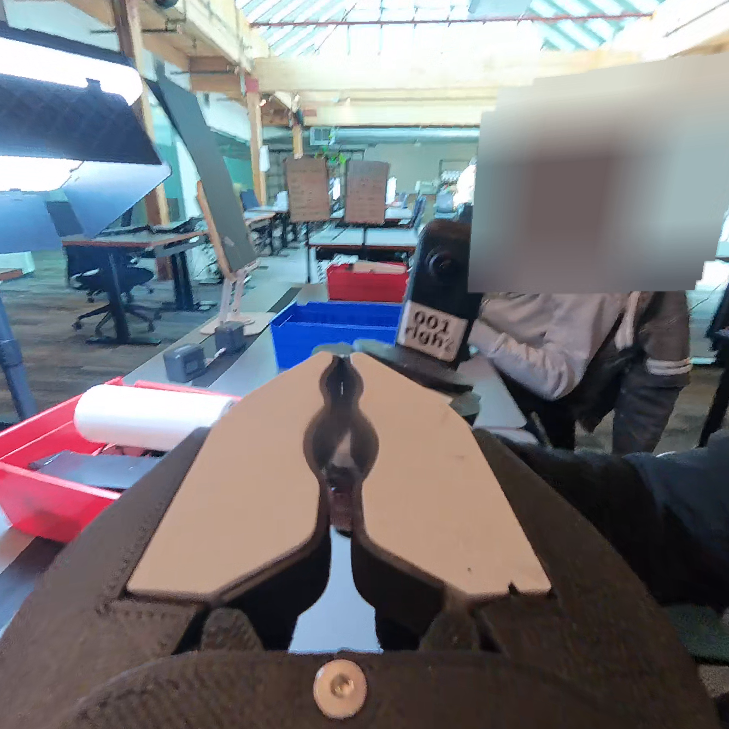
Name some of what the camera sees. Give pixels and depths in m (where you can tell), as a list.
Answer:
- white roll (154,417): 0.505 m
- blue bin (330,331)
- person (557,346): 0.987 m
- red bin (46,488): 0.400 m

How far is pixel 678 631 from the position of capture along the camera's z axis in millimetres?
434

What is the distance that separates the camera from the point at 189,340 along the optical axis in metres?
1.116

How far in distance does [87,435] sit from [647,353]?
103.8 centimetres

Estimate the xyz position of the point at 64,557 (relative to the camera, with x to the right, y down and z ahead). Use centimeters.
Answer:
(-4.6, 3.0, 6.4)

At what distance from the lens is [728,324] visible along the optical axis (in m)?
0.671

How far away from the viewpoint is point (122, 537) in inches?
2.67

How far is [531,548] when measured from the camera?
7.0cm

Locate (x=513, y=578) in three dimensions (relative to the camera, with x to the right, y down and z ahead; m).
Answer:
(0.022, 0.032, 0.066)

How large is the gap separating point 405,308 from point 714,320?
641 mm

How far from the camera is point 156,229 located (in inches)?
139.79

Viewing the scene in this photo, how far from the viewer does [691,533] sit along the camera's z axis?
1.184 feet

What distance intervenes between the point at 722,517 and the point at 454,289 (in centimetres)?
29.0

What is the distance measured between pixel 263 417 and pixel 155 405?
477 mm

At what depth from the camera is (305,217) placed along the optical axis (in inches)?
98.20
